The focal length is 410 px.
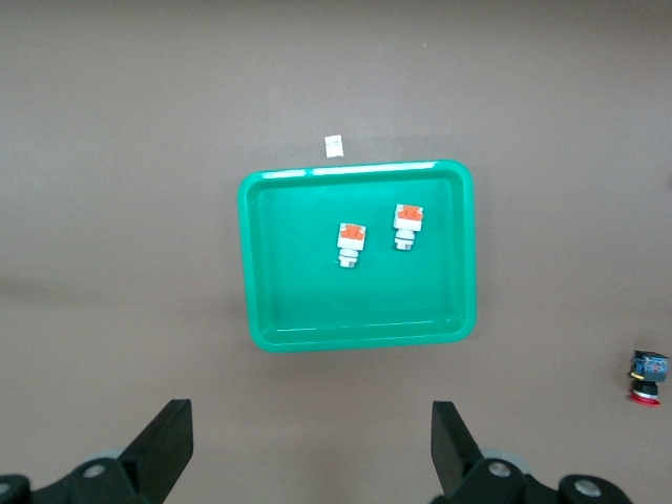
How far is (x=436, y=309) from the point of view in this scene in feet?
2.026

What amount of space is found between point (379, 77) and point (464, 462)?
1.830 feet

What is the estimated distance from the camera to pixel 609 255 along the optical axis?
23.89 inches

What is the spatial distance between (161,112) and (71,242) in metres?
0.236

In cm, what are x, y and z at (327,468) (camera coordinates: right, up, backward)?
(-2.0, -34.1, -65.0)

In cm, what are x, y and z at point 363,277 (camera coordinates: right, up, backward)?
(3.7, -3.2, -61.2)

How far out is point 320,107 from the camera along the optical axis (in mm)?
581

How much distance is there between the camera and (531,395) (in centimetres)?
63.5

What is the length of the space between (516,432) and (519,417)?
0.025 m

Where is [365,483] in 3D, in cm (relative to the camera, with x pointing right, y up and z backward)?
(4.3, -36.7, -65.4)

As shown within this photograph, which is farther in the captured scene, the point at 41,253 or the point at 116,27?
the point at 41,253

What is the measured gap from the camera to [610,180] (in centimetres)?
59.2

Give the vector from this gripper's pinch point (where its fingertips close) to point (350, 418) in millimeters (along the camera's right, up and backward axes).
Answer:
(27, -193, -475)

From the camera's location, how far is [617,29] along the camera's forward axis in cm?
56.6

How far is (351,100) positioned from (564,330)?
472 millimetres

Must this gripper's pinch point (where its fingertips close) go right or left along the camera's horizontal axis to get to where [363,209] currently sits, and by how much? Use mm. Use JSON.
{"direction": "right", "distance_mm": 46}

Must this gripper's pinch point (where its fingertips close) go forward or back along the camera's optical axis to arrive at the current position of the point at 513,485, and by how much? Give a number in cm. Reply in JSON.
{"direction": "back", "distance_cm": 6.6}

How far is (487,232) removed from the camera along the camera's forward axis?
60.3cm

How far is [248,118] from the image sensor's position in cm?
58.3

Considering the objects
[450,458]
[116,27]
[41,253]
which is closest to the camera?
[450,458]

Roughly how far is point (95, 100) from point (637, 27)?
0.774m

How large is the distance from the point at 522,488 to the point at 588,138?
624 millimetres

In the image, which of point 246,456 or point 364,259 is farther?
point 246,456

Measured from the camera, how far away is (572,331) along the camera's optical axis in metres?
0.622

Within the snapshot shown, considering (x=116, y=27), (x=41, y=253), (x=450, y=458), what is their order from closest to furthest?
1. (x=450, y=458)
2. (x=116, y=27)
3. (x=41, y=253)

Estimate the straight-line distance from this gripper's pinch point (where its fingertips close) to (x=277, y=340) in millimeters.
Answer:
446
